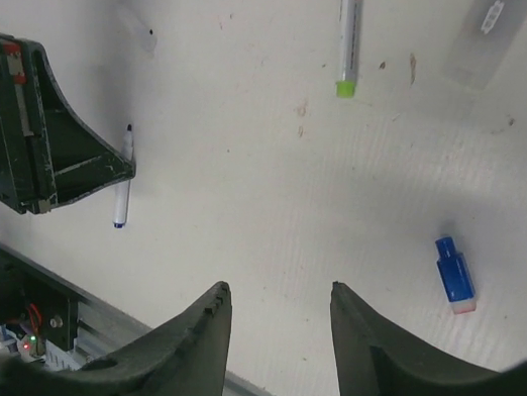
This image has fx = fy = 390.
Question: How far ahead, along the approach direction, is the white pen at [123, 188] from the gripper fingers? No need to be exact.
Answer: I'd say 7 in.

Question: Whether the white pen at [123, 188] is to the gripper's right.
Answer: no

